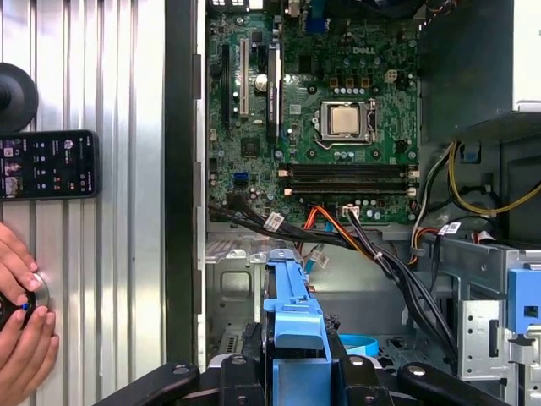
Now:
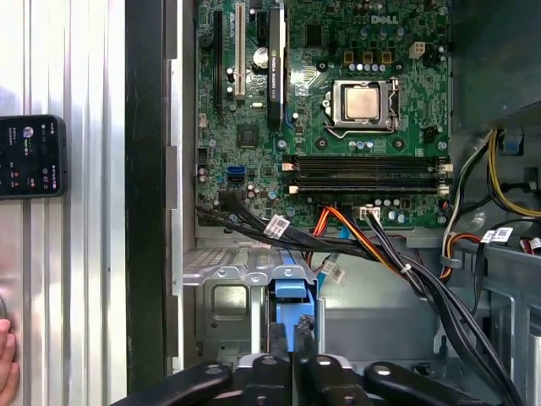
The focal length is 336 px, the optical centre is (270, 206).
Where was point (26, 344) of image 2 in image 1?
[65, 321]
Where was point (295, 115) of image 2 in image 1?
[289, 130]
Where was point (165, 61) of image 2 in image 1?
[193, 101]
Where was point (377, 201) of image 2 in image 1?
[357, 201]
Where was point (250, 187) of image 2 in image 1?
[252, 190]
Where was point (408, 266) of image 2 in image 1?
[380, 253]
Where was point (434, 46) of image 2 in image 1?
[405, 73]
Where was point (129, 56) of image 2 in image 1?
[168, 98]
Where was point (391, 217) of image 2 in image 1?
[369, 215]
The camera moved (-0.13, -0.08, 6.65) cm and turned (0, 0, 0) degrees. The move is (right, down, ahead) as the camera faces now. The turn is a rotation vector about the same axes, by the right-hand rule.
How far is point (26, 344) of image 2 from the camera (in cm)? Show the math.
Match in image 1: (65, 321)
Lens distortion: small
Corrected for the turn = (65, 321) rotated by (0, 0, 0) degrees = (65, 321)
Disparity in x = 65 − 26 = 39 px
Pixels from centre = 65 − 270 = -205 px
Depth = (focal length × move right − pixels from centre × move ahead) ÷ disparity = (336 × (-0.13) − (-205) × 6.65) ÷ 39 = (-43.68 − (-1363.25)) ÷ 39 = 1319.57 ÷ 39 = 33.8 cm
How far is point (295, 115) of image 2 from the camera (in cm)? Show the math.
Match in image 1: (289, 130)
Lens distortion: small
Corrected for the turn = (289, 130) rotated by (0, 0, 0) degrees = (289, 130)
Disparity in y = 130 − 115 = 15 px
Pixels from centre = 130 − 206 = -76 px
Depth = (focal length × move down − pixels from centre × move ahead) ÷ disparity = (336 × (-0.08) − (-76) × 6.65) ÷ 15 = (-26.88 − (-505.4)) ÷ 15 = 478.52 ÷ 15 = 31.9 cm
